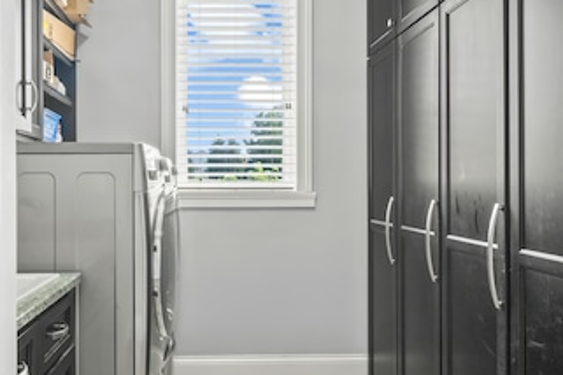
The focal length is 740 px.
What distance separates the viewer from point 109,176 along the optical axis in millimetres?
2339

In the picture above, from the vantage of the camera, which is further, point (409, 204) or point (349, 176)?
point (349, 176)

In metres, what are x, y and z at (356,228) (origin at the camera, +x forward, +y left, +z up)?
(4.23, -0.42, -0.23)

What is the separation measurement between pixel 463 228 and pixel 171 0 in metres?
2.28

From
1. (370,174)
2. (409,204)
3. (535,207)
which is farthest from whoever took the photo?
(370,174)

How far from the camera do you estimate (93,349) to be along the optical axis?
7.63 feet

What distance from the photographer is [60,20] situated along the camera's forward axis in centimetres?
364

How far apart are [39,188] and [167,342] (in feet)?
3.65

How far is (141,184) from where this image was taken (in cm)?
234

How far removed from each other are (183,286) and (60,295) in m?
2.17

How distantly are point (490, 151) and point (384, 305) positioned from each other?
1.61 m

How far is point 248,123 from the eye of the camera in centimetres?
419

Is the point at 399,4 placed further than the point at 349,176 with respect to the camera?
No

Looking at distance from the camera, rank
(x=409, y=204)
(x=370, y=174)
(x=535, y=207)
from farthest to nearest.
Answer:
(x=370, y=174), (x=409, y=204), (x=535, y=207)

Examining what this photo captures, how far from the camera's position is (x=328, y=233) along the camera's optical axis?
4206 millimetres

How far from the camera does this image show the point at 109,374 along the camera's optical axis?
2.33 meters

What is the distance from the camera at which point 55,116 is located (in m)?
3.51

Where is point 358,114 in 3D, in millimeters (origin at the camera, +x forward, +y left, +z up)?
(4215, -427, 409)

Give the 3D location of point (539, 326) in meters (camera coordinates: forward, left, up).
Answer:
(1.98, -0.66, -0.36)

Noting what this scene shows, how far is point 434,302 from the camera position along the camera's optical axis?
2.89m

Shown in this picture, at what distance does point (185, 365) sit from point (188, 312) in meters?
0.29

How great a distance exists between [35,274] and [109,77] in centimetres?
195
